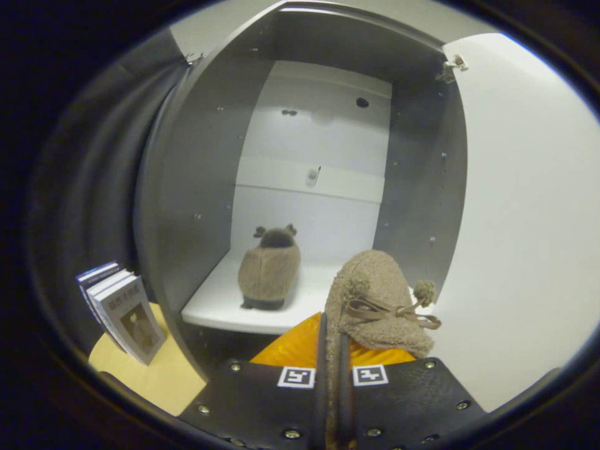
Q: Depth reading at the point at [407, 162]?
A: Roughly 365 mm
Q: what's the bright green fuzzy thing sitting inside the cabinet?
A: it's brown, not green, and looks like a slipper
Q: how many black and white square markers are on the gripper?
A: there are two square markers.
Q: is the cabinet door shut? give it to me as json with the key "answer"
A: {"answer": "no"}
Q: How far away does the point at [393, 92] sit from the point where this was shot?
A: Roughly 424 mm
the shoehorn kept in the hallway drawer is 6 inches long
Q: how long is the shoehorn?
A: 6 inches
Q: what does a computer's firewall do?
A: it filters network traffic to block connections that aren't allowed.
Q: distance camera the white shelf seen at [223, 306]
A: Roughly 199 mm
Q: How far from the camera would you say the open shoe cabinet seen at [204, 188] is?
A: Roughly 252 mm
